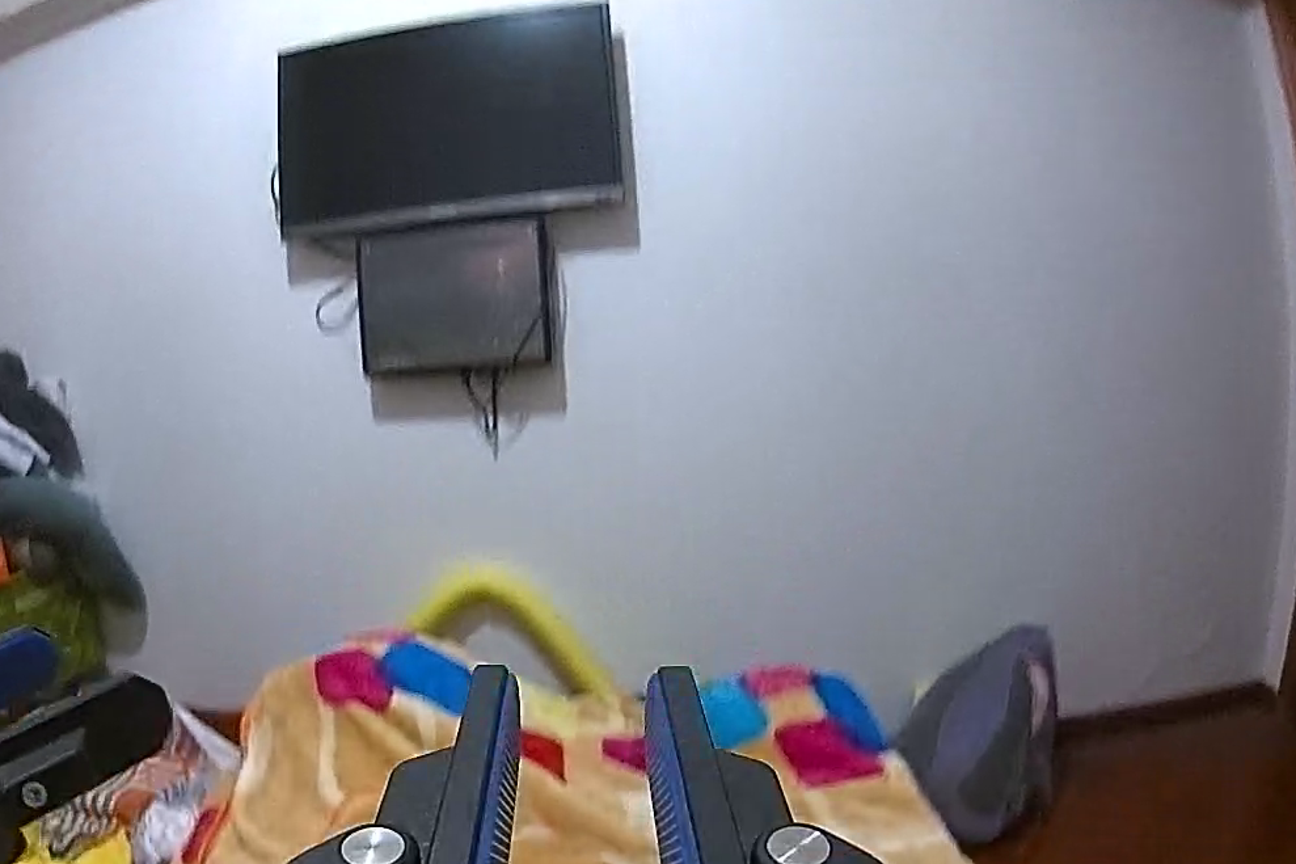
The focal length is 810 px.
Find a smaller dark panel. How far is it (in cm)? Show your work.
Location: (456, 295)
Edge pixels: (450, 225), (459, 370)
Size in pixels = sqrt((459 - 450)^2 + (370 - 225)^2) = 145 px
True size: about 29.0 cm
Depth = focal length * true size / size in pixels = 810 * 29.0 / 145 = 162.0 cm
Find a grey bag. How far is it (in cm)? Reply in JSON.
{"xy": [988, 742], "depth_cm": 134.7}
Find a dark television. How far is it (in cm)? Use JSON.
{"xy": [452, 118], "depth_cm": 147.5}
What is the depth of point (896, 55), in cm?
142.2
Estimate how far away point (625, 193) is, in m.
1.543
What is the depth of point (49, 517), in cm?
157.1
